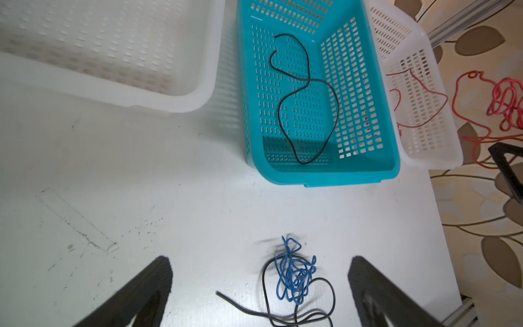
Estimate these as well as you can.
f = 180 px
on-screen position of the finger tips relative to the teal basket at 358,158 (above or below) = below
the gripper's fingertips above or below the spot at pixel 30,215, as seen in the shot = below
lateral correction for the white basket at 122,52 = 18.2 centimeters left
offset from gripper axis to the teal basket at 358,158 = 18.0 centimeters right, then 5.6 centimeters down
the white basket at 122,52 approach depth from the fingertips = 21.4 centimeters
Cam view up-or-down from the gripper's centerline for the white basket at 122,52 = up
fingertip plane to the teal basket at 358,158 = 24.0 centimeters
